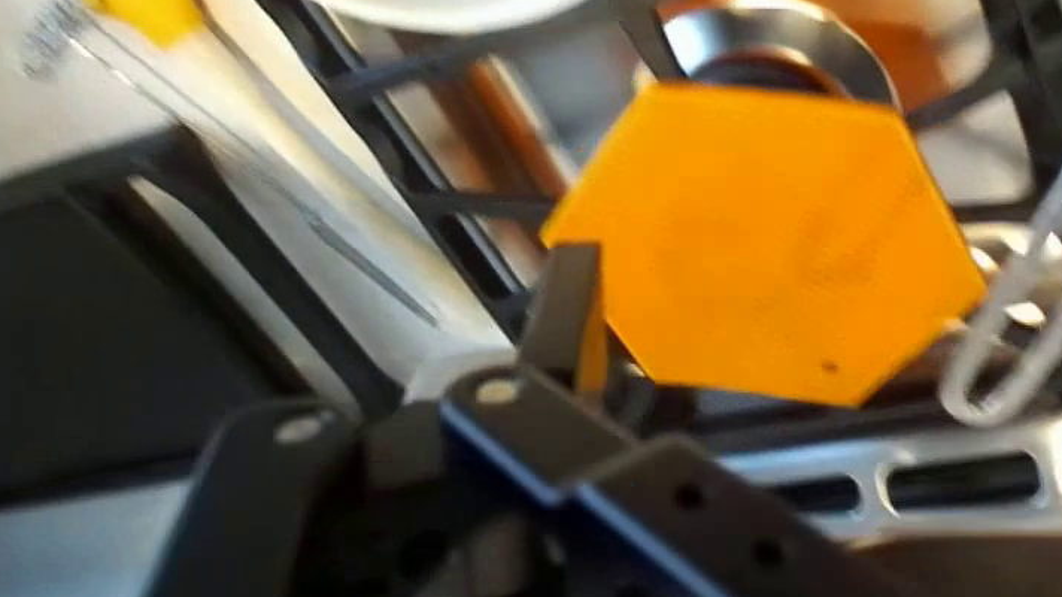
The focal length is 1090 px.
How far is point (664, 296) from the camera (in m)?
0.49
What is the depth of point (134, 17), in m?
0.48
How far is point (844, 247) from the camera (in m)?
0.46
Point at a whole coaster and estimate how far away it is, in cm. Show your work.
Location: (777, 247)
Endpoints: (554, 213), (978, 272)
Size in the image = √((978 − 554)² + (272 − 213)²) = 428 px
Actual size ≈ 18.1 cm
Depth = focal length × actual size ÷ size in the image = 1090 × 18.1 ÷ 428 = 46.1 cm
